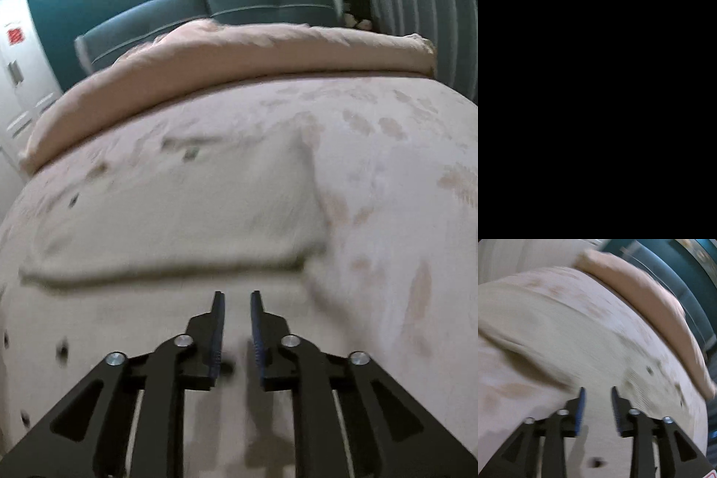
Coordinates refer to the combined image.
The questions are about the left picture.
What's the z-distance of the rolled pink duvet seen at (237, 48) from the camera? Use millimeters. 448
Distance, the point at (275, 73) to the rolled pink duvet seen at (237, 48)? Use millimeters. 132
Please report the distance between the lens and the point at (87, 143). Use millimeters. 534
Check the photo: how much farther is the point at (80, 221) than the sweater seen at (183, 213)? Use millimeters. 47
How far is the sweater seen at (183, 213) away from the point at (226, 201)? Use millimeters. 46
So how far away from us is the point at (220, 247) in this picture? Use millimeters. 185
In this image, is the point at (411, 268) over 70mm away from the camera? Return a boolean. true
